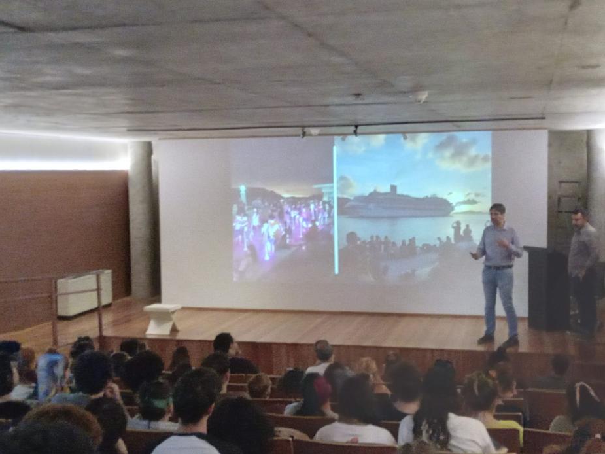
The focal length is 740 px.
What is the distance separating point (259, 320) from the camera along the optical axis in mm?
9570

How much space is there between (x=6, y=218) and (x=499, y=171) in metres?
6.18

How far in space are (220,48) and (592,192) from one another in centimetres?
774

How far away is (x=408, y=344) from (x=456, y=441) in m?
4.85

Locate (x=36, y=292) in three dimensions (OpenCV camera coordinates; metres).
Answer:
(-3.42, 0.85, 9.47)

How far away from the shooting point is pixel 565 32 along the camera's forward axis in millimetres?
3315

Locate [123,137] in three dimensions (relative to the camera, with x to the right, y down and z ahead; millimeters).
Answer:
(-2528, -1260, 10391)

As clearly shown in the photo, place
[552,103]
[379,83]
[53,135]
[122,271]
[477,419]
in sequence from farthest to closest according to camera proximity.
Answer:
1. [122,271]
2. [53,135]
3. [552,103]
4. [379,83]
5. [477,419]

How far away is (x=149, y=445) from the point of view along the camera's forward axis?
2.59 meters

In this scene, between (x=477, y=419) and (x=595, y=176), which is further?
(x=595, y=176)

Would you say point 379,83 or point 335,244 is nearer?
point 379,83

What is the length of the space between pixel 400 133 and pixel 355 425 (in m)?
6.79

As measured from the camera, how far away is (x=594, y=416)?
3587mm

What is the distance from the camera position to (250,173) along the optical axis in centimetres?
1029

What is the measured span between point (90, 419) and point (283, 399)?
2220 millimetres

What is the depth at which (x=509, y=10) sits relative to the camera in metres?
2.86

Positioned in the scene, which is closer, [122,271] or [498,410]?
[498,410]

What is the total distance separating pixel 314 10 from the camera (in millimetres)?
2823

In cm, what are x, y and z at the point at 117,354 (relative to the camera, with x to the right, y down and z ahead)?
(-125, 86, 496)

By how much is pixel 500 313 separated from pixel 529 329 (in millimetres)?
833

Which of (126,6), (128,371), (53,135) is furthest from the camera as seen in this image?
(53,135)

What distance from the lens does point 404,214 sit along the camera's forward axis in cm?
970

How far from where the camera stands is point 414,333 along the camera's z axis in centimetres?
854
